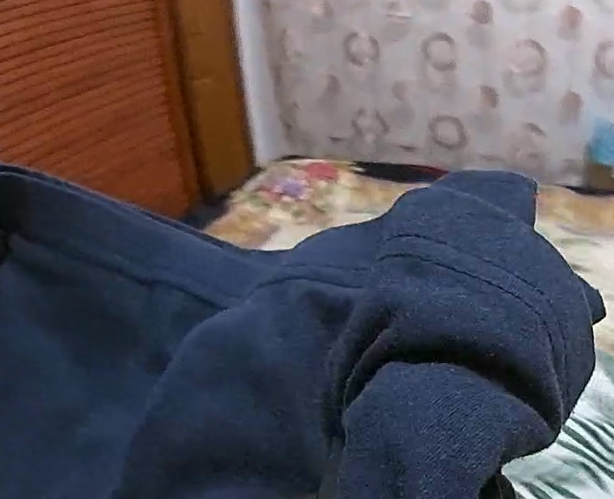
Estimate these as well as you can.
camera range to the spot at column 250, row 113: 2.418 m
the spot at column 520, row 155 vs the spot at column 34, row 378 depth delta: 1.711 m
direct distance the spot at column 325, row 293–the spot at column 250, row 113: 2.367 m
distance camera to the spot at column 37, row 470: 0.172 m
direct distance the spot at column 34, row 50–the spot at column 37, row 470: 1.068 m
